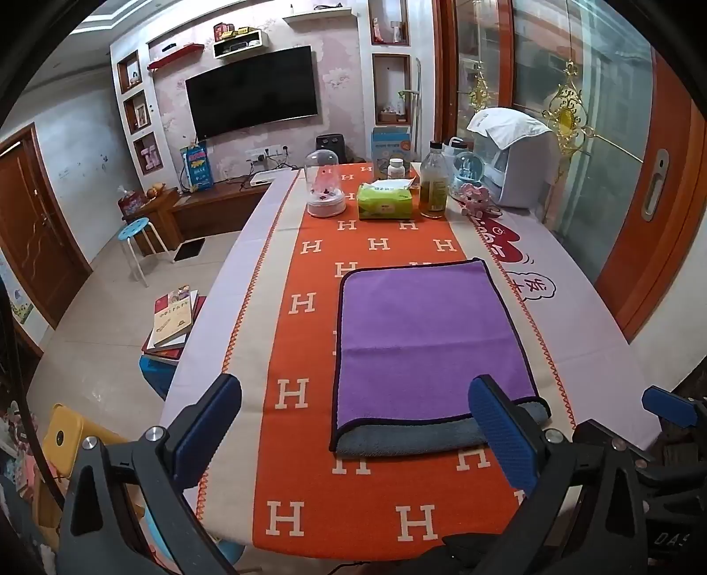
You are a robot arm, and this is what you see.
Operator: Do you know how wide the green tissue pack is? (Unit: cm)
Robot: ~13.7 centimeters
Operator: Which has the larger depth value, the blue stool seen at column 136, row 226 or the green tissue pack?
Robot: the blue stool
